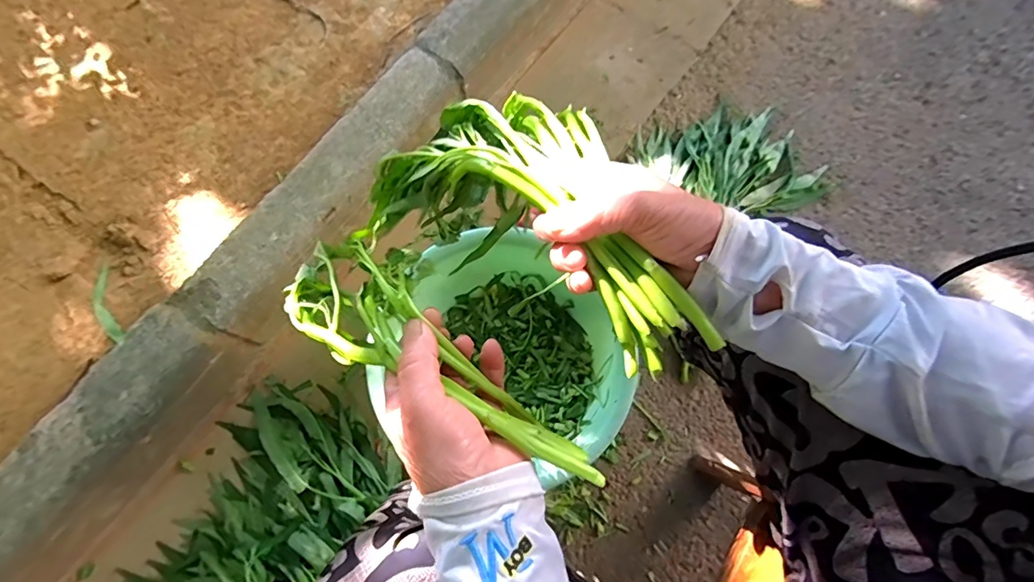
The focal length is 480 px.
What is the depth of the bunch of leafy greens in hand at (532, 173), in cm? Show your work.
Edge pixels: (386, 156), (725, 346)
Actual span ≈ 26.7 cm
Span in the image = sqrt((725 - 386)^2 + (346 - 156)^2) = 389 px
Depth = focal length * actual span / span in the image = 480 * 26.7 / 389 = 32.9 cm
